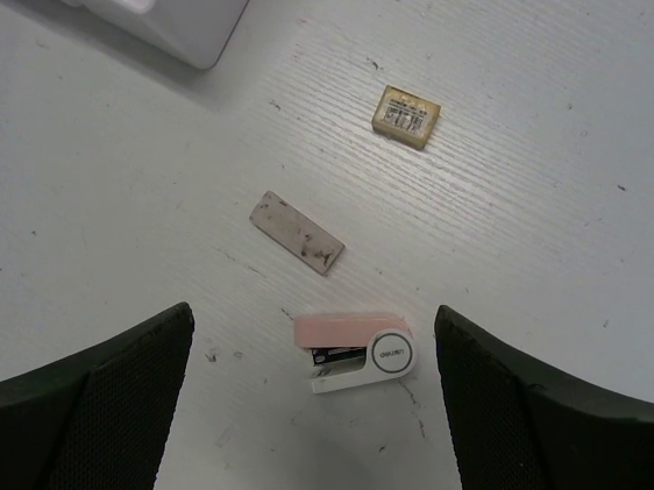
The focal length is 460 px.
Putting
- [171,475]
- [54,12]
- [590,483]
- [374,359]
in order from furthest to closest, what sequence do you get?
[54,12], [171,475], [374,359], [590,483]

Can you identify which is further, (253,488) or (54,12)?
(54,12)

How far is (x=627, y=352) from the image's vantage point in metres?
0.238

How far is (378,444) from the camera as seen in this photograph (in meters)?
0.257

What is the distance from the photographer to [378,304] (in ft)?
0.852

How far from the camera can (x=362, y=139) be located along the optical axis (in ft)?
0.866

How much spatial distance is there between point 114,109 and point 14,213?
0.314 feet

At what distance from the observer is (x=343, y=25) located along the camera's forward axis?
0.877 feet

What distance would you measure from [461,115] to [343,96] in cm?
6.7

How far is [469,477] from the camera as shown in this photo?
0.360 ft

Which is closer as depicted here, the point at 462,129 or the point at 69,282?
the point at 462,129

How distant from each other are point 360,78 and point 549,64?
0.340ft

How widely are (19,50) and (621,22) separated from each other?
0.361m

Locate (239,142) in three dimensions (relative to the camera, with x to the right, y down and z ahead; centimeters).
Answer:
(-5.2, -6.1, 27.5)

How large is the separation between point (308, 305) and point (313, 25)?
6.45 inches

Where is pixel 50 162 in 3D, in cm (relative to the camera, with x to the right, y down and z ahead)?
(-17.7, -5.3, 29.4)

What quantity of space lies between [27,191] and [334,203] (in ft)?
0.660

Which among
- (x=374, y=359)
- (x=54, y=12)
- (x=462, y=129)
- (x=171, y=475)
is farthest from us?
(x=54, y=12)

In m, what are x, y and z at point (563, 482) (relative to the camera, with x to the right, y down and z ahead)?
(0.036, 0.036, 0.066)

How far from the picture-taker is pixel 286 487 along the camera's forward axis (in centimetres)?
26.5

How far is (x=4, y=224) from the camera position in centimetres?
29.8

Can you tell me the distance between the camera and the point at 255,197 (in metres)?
0.273

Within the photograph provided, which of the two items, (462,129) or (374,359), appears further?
(462,129)
